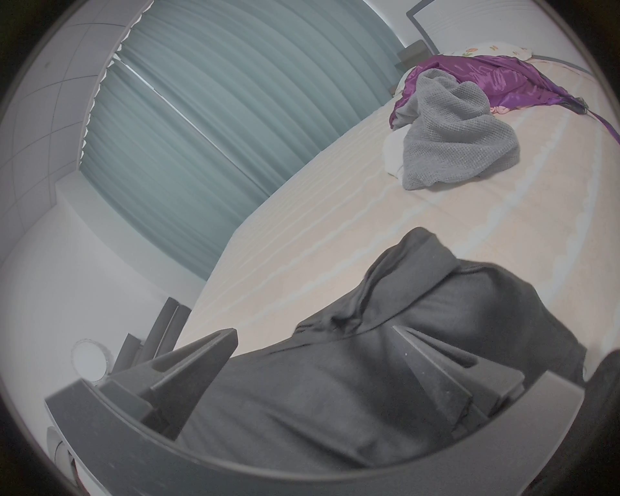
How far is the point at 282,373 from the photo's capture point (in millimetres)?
156

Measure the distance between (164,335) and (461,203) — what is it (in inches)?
95.17

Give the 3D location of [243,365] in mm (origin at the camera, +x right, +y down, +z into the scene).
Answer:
(-96, 168, 204)

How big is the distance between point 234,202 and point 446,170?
1635mm

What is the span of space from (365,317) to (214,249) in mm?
2080

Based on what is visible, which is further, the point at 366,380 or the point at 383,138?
the point at 383,138

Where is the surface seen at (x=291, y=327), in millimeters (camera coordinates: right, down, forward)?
(-23, 100, 200)

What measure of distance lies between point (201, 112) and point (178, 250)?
1.63 meters

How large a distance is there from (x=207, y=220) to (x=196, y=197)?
262 mm

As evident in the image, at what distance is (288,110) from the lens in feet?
3.39

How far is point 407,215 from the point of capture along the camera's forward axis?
0.18 meters

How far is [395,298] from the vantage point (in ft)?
0.44

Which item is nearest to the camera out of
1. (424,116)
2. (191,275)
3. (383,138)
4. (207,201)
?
(424,116)

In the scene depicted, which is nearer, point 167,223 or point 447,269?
point 447,269

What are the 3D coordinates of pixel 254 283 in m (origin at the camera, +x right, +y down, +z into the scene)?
(-0.122, 0.076, 0.360)

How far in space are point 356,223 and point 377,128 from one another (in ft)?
1.57

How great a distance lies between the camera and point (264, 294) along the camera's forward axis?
0.30m

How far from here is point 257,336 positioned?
23.4 centimetres

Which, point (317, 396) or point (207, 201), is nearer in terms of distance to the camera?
point (317, 396)

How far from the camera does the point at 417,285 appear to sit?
0.13 m

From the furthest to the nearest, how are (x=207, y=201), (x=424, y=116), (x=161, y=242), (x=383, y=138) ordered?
1. (x=161, y=242)
2. (x=207, y=201)
3. (x=383, y=138)
4. (x=424, y=116)

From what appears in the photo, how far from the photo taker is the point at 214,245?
5.936 feet

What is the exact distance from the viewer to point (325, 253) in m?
0.25
